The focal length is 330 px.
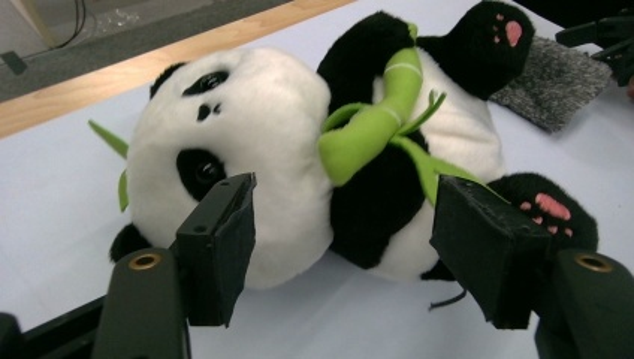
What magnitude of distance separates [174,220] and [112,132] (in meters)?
0.156

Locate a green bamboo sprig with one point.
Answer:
[374, 127]

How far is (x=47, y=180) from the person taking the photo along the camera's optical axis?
0.749 ft

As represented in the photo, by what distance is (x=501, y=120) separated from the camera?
332 millimetres

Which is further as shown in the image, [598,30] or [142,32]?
[142,32]

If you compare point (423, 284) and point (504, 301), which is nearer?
point (504, 301)

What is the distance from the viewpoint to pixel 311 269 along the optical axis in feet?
0.719

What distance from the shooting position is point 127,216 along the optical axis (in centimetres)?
22.2

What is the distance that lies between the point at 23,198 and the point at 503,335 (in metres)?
0.334

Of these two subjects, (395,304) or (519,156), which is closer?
(395,304)

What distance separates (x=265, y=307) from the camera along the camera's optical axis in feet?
0.662

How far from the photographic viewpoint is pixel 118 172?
24.0 cm

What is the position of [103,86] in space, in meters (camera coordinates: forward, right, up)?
(0.310, -0.206, 0.090)

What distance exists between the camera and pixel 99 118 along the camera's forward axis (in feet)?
0.866

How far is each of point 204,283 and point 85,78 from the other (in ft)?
1.108

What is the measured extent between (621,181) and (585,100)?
0.278 ft

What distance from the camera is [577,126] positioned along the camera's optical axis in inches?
13.53

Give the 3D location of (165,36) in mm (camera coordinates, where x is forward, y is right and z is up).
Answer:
(1412, -666, 627)
